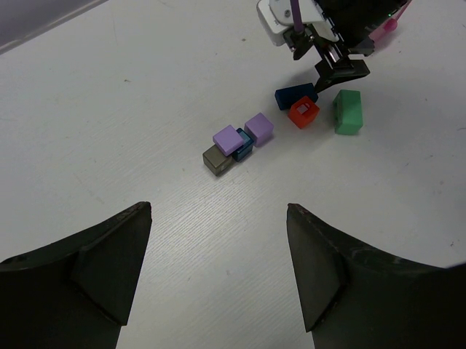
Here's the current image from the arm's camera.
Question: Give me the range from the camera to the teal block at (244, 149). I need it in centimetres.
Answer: Approximately 38.8 centimetres.

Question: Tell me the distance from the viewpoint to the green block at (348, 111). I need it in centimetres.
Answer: 40.8 centimetres.

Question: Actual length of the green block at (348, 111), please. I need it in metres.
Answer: 0.068 metres end to end.

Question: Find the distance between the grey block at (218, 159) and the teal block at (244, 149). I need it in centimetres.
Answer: They're about 3.9 centimetres apart.

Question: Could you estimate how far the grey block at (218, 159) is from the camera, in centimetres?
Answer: I'd say 37.9 centimetres.

